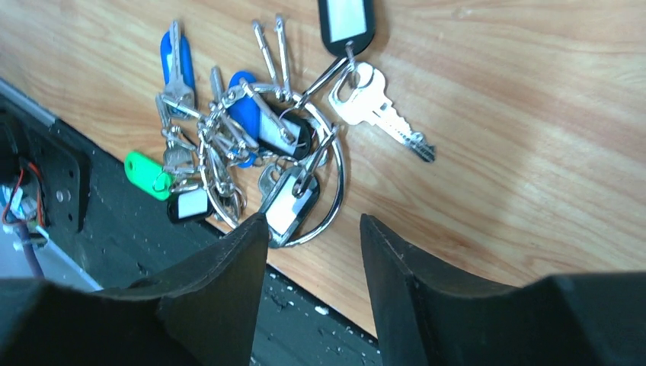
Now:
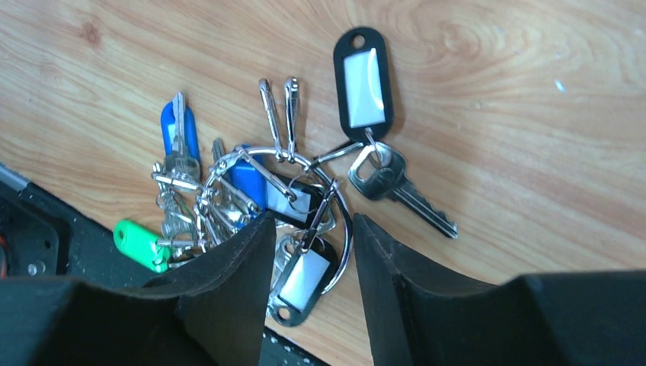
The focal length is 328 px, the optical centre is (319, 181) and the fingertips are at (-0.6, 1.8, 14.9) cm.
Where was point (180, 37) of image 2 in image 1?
out of view
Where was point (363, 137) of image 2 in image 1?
[343, 52]
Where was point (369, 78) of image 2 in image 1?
out of view
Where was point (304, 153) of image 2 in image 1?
[296, 84]
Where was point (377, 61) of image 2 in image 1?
out of view
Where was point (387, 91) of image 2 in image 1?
[369, 3]
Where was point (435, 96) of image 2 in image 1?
[416, 7]
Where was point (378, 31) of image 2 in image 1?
out of view
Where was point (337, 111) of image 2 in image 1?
[318, 29]
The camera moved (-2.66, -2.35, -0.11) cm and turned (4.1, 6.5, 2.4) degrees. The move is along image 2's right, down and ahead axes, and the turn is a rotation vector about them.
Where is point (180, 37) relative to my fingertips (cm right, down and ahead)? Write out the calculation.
In image 1: out of view, so can't triangulate
Depth by eye ≈ 16.9 cm
Right of the camera ≈ -7.3 cm
Down from the camera ≈ -7.5 cm
From the fingertips = (right, down, depth) - fingertips = (-7.3, -7.5, 16.9) - (-0.6, 1.8, 14.9) = (-6.7, -9.3, 2.0) cm
Would the fingertips close on that exact spot? no
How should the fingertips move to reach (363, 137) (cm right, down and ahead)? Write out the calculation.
In image 1: (343, 52)
Lens distortion: small
Without the rotation = (343, 52) rotated by (-4.1, -6.5, -2.4) degrees = (301, 78)
Disparity in x = 301 - 363 = -62 px
Pixels from centre = 301 - 319 = -18 px
Depth = (focal length * move right - pixels from centre * move ahead) / disparity = (328 * (-2.66) - (-18) * (-0.11)) / (-62) = (-872.48 - 1.98) / (-62) = -874.46 / (-62) = 14.1 cm
Right of the camera = (x - centre x) * depth / focal length = (363 - 319) * 14.1 / 328 = 1.9 cm
Down from the camera = (y - centre y) * depth / focal length = (137 - 181) * 14.1 / 328 = -1.9 cm
From the fingertips = (right, down, depth) - fingertips = (1.9, -1.9, 14.1) - (-0.6, 1.8, 14.9) = (2.5, -3.7, -0.8) cm
Would the fingertips close on that exact spot? no
